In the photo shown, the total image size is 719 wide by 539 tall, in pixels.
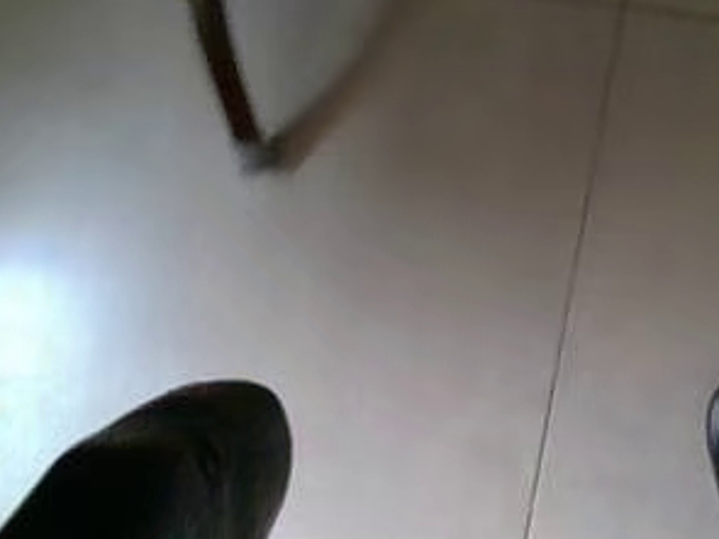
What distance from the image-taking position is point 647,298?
0.654m

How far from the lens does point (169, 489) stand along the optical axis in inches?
2.96

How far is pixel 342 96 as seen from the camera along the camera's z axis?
724 millimetres

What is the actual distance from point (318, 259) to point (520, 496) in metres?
0.221

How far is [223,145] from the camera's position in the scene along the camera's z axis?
75.9 centimetres

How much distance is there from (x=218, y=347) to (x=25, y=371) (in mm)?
164

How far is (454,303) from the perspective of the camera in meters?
0.696

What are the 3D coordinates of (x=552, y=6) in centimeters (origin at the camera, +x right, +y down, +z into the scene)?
(13.2, -17.9, 67.7)

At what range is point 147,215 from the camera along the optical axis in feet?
2.561

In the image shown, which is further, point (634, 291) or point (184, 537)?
point (634, 291)

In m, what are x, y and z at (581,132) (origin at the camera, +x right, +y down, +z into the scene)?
(0.151, -0.093, 0.669)

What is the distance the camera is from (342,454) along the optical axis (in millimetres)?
720

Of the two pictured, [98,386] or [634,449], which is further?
[98,386]

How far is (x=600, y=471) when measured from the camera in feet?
2.178

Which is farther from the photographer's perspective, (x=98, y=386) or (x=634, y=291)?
(x=98, y=386)

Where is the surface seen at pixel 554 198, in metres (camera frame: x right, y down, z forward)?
(0.134, -0.048, 0.674)

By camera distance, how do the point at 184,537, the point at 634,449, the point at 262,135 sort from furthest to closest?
the point at 262,135, the point at 634,449, the point at 184,537

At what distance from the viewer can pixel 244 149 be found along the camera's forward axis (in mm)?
738

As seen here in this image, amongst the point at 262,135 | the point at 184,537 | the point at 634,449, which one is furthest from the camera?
the point at 262,135

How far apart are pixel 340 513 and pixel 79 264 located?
10.89 inches

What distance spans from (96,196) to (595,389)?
0.407 metres

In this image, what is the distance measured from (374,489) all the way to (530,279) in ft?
0.616

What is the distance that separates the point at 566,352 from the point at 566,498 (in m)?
0.102
